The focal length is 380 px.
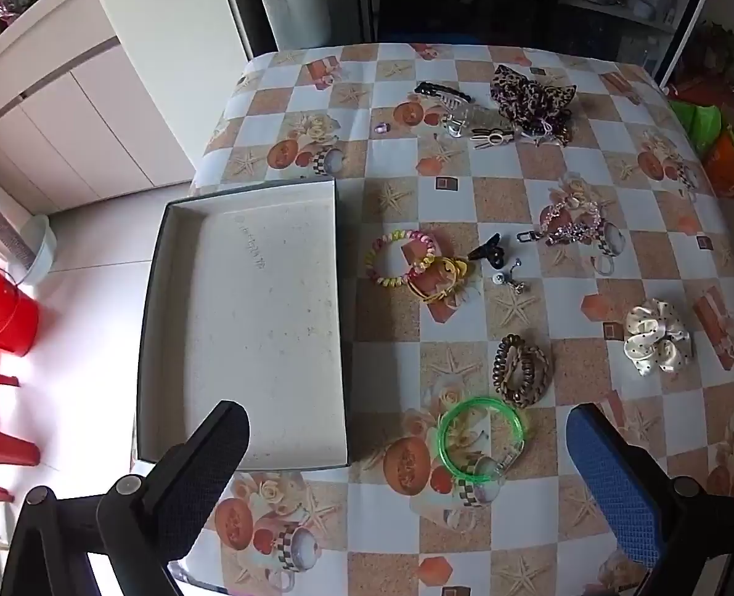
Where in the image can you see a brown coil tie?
(520, 370)

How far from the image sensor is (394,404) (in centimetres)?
33.6

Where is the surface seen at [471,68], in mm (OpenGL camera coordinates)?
(158, 368, -510)

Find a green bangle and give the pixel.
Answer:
(482, 438)

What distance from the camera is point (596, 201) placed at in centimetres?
39.1

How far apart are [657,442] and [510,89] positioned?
1.513 feet

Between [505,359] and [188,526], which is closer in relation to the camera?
[188,526]

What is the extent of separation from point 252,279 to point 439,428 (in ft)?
0.786

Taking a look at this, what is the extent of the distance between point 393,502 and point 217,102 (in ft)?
2.628

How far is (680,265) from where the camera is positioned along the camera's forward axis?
0.343 meters

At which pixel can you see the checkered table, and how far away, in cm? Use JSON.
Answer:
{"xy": [525, 170], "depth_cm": 41.9}

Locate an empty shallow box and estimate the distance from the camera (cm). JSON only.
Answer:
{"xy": [254, 330], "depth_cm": 37.0}

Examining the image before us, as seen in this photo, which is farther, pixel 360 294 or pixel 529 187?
pixel 529 187

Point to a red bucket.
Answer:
[1, 315]

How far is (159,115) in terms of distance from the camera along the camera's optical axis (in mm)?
857

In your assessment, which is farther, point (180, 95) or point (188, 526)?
point (180, 95)

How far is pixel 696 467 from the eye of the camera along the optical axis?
0.844 ft

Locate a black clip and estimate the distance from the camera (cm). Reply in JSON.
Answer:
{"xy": [488, 250], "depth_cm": 36.4}

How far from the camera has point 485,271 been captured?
1.230 ft

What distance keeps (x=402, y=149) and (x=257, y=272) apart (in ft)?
0.756

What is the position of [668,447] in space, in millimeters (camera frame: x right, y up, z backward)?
(302, -156, -275)

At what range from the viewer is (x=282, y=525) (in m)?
0.302

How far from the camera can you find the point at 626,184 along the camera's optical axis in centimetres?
39.6
